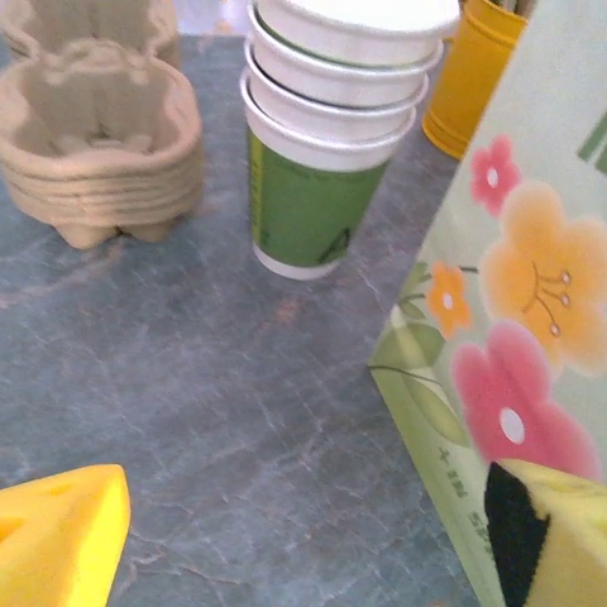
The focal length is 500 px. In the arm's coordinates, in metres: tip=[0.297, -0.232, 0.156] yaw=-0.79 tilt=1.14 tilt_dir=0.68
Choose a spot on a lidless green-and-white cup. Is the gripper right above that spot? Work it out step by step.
Lidless green-and-white cup: pixel (311, 186)
Where the gripper would land: (237, 603)
Error right in the picture ≈ 0.017 m
Error up in the picture ≈ 0.168 m
Picture right, in the arm's axes = (cos(yaw), sin(yaw)) = (cos(-0.79), sin(-0.79)) = (0.704, -0.710)
Picture up, in the arm's axes = (-sin(yaw), cos(yaw)) = (0.710, 0.704)
Move = error right · picture right + error up · picture up = 0.017 · (0.704, -0.710) + 0.168 · (0.710, 0.704) = (0.131, 0.106) m
Goal = tip + move = (0.297, -0.232) + (0.131, 0.106) = (0.428, -0.126) m
Distance to move = √(0.131² + 0.106²) = 0.169 m
Lined up (within 0.02 m)? 0.169 ≥ 0.02, so no
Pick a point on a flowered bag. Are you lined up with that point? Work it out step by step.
Flowered bag: pixel (543, 340)
Where the gripper would land: (237, 603)
Error right in the picture ≈ 0.075 m
Error up in the picture ≈ 0.051 m
Picture right, in the arm's axes = (cos(yaw), sin(yaw)) = (cos(-0.79), sin(-0.79)) = (0.704, -0.710)
Picture up, in the arm's axes = (-sin(yaw), cos(yaw)) = (0.710, 0.704)
Move = error right · picture right + error up · picture up = 0.075 · (0.704, -0.710) + 0.051 · (0.710, 0.704) = (0.089, -0.017) m
Goal = tip + move = (0.297, -0.232) + (0.089, -0.017) = (0.386, -0.249) m
Distance to move = √(0.089² + (-0.017)²) = 0.091 m
Lined up (within 0.02 m)? 0.091 ≥ 0.02, so no
